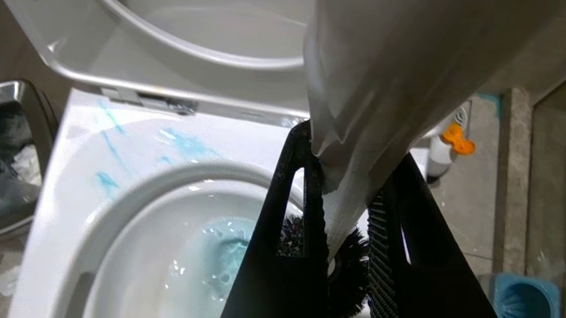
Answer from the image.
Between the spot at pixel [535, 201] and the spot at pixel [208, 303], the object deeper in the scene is the spot at pixel [535, 201].
